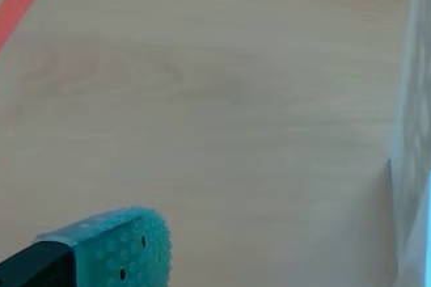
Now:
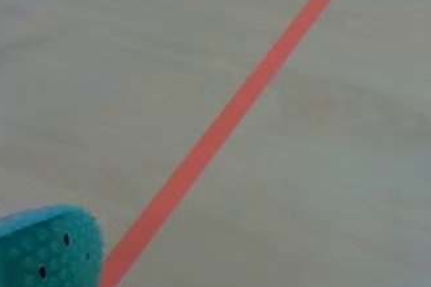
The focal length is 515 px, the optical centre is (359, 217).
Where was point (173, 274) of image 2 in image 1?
out of view
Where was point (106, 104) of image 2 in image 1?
out of view
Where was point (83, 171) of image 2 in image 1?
out of view
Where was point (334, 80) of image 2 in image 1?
[92, 39]
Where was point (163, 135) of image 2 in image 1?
out of view
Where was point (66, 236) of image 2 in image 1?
on the gripper
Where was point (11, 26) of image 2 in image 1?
out of view
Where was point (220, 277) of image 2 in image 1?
out of view
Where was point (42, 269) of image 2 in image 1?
on the gripper
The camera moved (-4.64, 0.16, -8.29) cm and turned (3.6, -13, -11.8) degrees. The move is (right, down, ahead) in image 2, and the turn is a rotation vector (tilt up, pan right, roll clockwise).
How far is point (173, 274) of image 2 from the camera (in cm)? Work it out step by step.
Same point in image 1: out of view, so can't triangulate
Depth by eye ≈ 33.6 cm
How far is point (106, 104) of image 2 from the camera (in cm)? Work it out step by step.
Same point in image 1: out of view, so can't triangulate
Depth by eye ≈ 44.0 cm
